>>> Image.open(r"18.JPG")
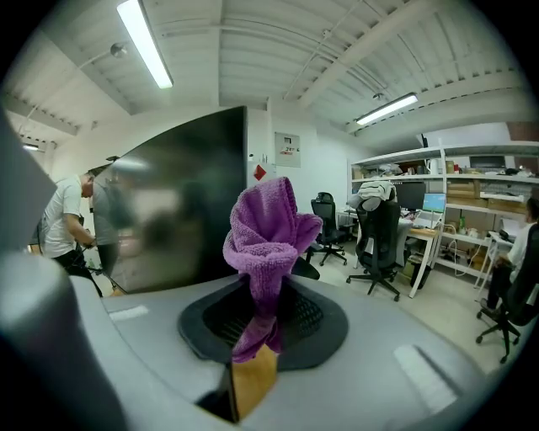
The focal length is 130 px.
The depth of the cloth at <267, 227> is 10 cm.
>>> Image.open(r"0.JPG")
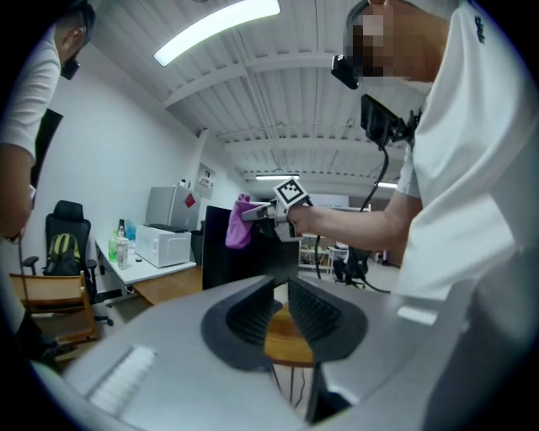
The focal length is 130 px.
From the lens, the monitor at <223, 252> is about 38 cm away.
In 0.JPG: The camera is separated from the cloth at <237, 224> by 33 cm.
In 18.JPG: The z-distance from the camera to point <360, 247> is 116 cm.
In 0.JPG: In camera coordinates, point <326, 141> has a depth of 195 cm.
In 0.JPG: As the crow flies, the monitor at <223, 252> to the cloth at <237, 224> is 12 cm.
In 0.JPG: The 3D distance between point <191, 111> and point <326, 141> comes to 231 cm.
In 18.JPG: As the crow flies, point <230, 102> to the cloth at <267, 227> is 251 cm.
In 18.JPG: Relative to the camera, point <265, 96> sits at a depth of 169 cm.
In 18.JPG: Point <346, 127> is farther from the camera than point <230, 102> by 67 cm.
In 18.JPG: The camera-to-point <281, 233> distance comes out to 10 cm.
